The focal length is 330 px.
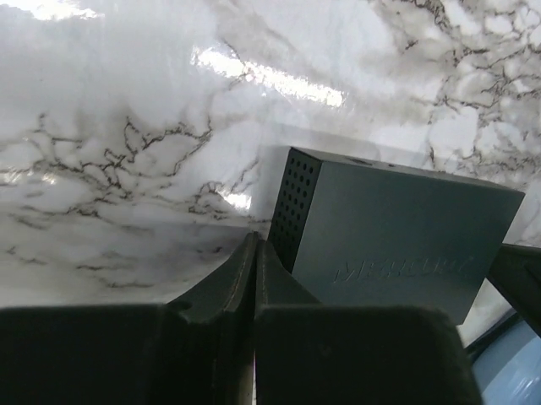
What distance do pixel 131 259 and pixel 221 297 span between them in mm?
64

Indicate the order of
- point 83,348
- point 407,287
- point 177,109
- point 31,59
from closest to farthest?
point 83,348
point 31,59
point 177,109
point 407,287

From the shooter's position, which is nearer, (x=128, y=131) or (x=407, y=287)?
(x=128, y=131)

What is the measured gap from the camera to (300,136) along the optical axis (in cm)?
14.5

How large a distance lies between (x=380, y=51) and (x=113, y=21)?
4.29 inches

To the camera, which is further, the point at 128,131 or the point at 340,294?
the point at 340,294

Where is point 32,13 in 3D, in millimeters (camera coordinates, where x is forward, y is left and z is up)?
(92, 67, 54)

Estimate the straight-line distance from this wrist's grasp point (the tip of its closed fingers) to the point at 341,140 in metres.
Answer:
0.063

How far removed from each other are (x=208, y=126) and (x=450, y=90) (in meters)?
0.134

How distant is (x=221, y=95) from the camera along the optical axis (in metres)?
0.124

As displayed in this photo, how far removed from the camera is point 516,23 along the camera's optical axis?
18.0cm

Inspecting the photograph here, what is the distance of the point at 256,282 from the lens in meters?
0.100

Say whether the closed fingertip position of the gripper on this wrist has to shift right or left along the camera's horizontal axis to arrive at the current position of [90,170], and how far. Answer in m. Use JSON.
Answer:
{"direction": "left", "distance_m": 0.056}

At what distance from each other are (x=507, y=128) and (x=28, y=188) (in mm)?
259

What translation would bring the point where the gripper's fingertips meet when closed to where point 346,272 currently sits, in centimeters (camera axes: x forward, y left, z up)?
(0.5, -4.0, -1.2)

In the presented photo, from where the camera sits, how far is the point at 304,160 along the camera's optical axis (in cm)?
13.4

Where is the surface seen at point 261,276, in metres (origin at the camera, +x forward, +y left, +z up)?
(0.100, 0.003, -0.021)

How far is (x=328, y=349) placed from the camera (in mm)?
31

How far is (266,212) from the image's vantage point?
151mm

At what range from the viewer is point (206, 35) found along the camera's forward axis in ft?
0.373

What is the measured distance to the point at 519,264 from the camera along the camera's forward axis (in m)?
0.217

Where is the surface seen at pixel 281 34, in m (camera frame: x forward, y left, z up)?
(0.125, -0.003, 0.066)

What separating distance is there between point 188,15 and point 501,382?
1.207 ft

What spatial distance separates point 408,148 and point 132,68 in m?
0.139

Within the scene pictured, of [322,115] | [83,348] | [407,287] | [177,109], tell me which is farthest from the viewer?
[407,287]

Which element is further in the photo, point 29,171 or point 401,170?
point 401,170

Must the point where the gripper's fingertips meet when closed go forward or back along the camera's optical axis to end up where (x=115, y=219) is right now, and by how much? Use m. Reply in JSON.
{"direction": "back", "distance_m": 0.027}
